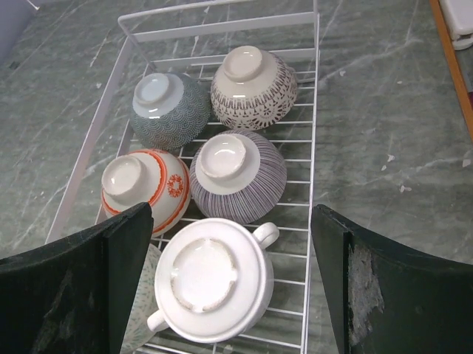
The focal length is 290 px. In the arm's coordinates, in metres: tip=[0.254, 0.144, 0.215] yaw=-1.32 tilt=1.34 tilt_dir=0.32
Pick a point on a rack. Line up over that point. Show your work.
Rack: at (290, 256)
Spot straight below the gripper: (290, 265)
Offset right in the image ≈ 0.001 m
Offset up in the image ≈ 0.010 m
Image right, in the arm's axes = (cos(yaw), sin(yaw)) = (cos(-1.32), sin(-1.32)) = (0.248, -0.969)
Image up, in the arm's axes = (-sin(yaw), cos(yaw)) = (0.969, 0.248)
Move = offset right × image right + offset up × image up = 0.001 × (0.248, -0.969) + 0.010 × (0.969, 0.248) = (0.010, 0.002) m
Goal = tip + move = (0.254, 0.144) + (0.010, 0.002) = (0.264, 0.146) m
Length of the move = √(0.010² + 0.002²) = 0.010 m
Lined up before moving (within 0.02 m)? 0.010 < 0.02, so yes
